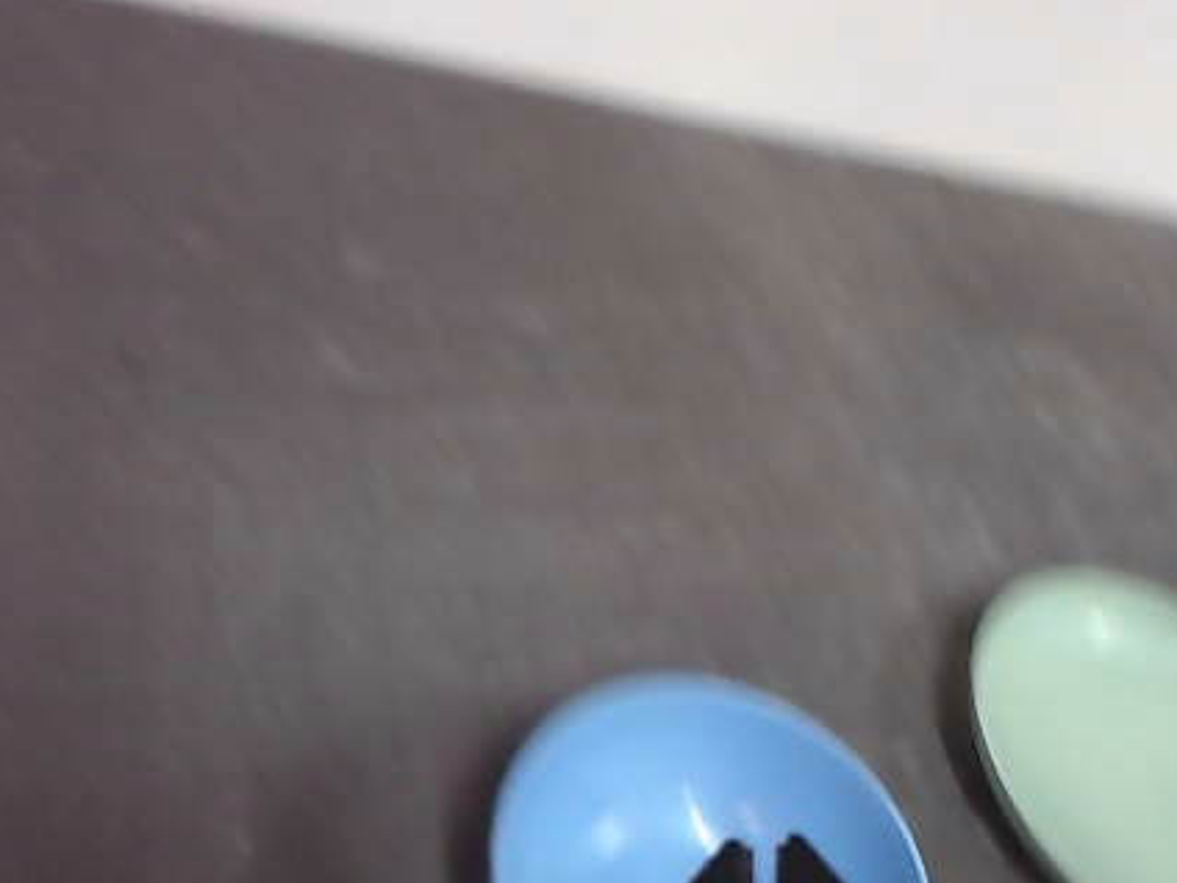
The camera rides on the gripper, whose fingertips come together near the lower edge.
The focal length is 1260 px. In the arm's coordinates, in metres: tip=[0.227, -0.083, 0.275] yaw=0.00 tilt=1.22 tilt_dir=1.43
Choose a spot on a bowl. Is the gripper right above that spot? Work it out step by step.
Bowl: pixel (667, 837)
Where the gripper would land: below the picture
Offset right in the picture: about 0.050 m
Offset up in the picture: about 0.175 m
Picture right, in the arm's axes = (cos(yaw), sin(yaw)) = (cos(0.00), sin(0.00)) = (1.000, 0.000)
Picture up, in the arm's axes = (-sin(yaw), cos(yaw)) = (0.000, 1.000)
Move = offset right * picture right + offset up * picture up = 0.050 * (1.000, 0.000) + 0.175 * (0.000, 1.000) = (0.050, 0.175) m
Goal = tip + move = (0.227, -0.083) + (0.050, 0.175) = (0.277, 0.092) m
Distance to move = sqrt(0.050^2 + 0.175^2) = 0.182 m
Lined up (within 0.02 m)? 0.182 >= 0.02, so no
